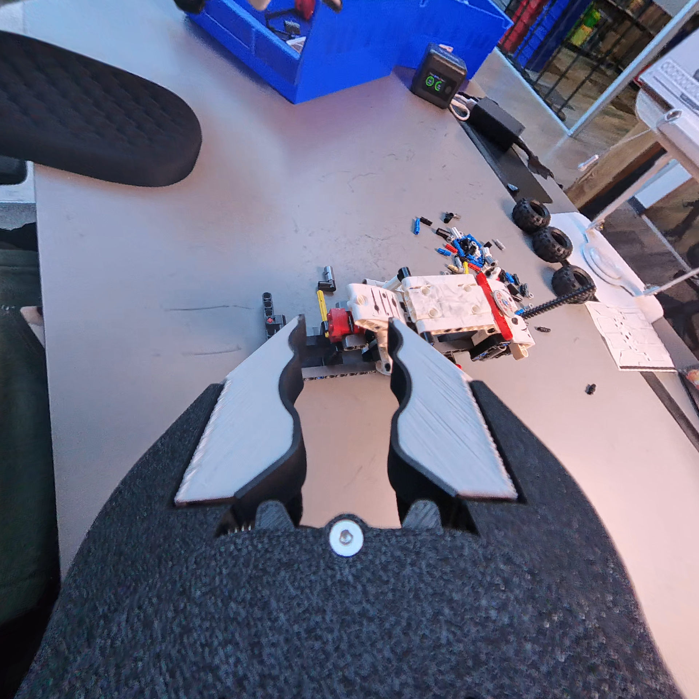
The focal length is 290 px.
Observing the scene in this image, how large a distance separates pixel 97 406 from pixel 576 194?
2.942m

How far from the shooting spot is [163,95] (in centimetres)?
27.2

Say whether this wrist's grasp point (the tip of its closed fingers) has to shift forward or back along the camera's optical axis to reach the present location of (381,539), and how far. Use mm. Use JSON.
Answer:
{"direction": "back", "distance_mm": 101}

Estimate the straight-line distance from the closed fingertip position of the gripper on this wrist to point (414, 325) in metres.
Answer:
0.051

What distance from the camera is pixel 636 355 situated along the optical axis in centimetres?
39.3

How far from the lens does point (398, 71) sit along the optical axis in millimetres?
535

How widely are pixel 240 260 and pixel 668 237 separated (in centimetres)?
420.3

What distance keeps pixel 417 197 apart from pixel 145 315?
1.119 feet

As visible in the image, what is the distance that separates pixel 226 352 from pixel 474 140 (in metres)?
0.580

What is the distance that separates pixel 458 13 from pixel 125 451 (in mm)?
787

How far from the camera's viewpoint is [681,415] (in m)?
0.377

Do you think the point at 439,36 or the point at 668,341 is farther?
the point at 439,36

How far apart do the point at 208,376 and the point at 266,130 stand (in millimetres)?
299

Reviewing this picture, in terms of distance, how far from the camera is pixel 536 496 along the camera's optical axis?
0.062 meters

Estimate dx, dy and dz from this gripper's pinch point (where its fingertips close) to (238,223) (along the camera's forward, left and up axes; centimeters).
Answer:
(11.2, 10.0, 9.9)

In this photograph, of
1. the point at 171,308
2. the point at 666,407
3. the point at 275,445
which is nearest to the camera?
the point at 275,445

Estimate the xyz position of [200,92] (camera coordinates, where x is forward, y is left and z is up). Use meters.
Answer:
(0.322, 0.163, 0.283)

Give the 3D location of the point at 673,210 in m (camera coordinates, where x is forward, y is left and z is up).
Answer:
(2.927, -3.235, 1.382)

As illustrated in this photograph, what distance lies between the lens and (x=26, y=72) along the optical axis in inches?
9.06

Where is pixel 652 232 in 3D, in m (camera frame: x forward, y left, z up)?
(2.773, -2.870, 1.103)

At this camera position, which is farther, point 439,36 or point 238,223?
point 439,36

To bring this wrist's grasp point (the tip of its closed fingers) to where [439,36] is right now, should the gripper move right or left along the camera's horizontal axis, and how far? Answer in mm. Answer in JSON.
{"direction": "right", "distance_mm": 162}

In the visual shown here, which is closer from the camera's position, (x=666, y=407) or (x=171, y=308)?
(x=171, y=308)

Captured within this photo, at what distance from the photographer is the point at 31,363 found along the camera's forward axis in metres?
0.173

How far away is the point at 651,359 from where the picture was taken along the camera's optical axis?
400 mm

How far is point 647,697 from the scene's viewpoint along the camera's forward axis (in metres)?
0.039

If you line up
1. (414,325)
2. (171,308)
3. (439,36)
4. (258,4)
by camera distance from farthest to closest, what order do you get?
1. (439,36)
2. (258,4)
3. (171,308)
4. (414,325)
